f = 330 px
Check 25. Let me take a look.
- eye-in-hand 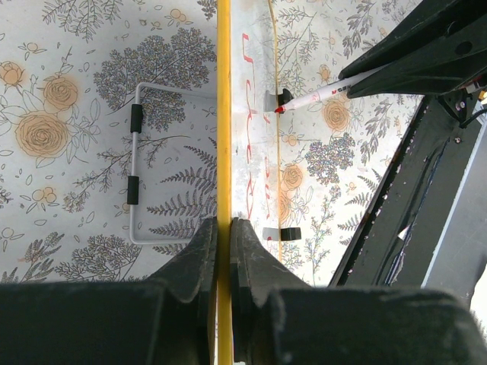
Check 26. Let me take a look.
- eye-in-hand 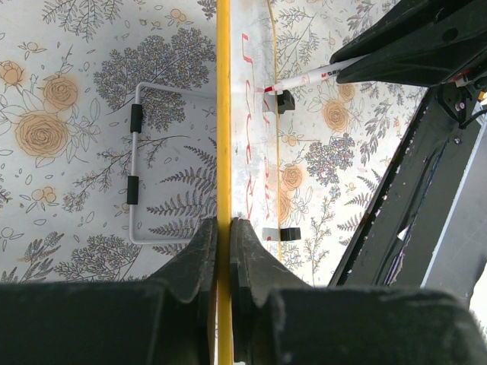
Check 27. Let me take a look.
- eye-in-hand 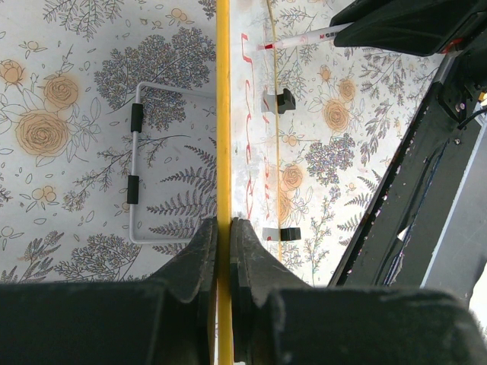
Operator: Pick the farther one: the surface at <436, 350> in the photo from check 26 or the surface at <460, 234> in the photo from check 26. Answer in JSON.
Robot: {"result": "surface at <460, 234> in the photo from check 26"}
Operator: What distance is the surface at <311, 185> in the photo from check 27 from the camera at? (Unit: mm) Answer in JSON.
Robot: {"result_mm": 391}
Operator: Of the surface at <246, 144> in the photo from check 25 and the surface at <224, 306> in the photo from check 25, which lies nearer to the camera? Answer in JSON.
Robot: {"result": "surface at <224, 306> in the photo from check 25"}
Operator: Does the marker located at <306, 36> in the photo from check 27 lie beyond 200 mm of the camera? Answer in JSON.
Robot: {"result": true}
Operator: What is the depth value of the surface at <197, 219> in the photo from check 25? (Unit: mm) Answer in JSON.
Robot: {"result_mm": 326}
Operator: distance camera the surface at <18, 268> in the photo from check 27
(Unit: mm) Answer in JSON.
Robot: {"result_mm": 256}
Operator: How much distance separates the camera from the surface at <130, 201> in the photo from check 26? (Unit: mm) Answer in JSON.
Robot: {"result_mm": 295}
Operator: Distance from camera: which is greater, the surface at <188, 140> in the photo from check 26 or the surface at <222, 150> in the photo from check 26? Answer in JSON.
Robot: {"result": "surface at <188, 140> in the photo from check 26"}
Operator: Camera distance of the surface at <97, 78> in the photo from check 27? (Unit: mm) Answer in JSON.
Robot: {"result_mm": 295}
